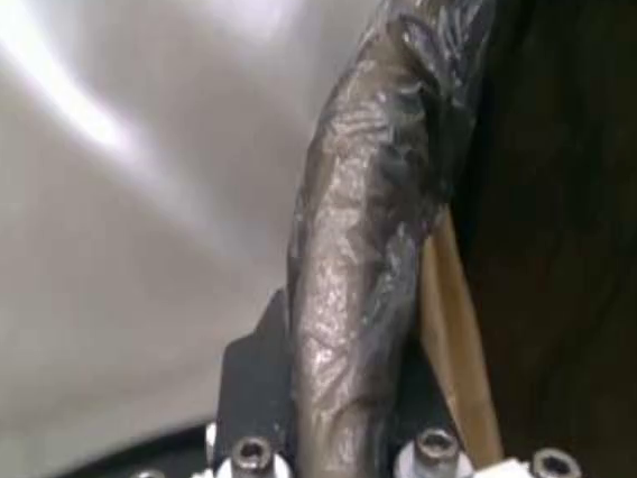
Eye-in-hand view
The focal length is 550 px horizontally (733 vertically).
Please tell me the depth of pixel [202, 103] as seen from the camera. Use inches.

~7.7 in.

Please tell me the depth of pixel [587, 61] as seen from the camera. Use inches.

~6.4 in.

Please tell me the depth of pixel [187, 370] as seen from the camera. Use inches.

~10.1 in.

Please tell me the depth of pixel [119, 108] as seen from the camera. Use inches.

~7.3 in.

Please tell me the depth of pixel [609, 211] as seen from the camera. Use inches.

~7.4 in.

Please tell me the depth of pixel [144, 233] as seen from the camera. Use inches.

~8.1 in.

I'd like the distance from the camera to pixel [551, 266]. Use inches.

~7.7 in.

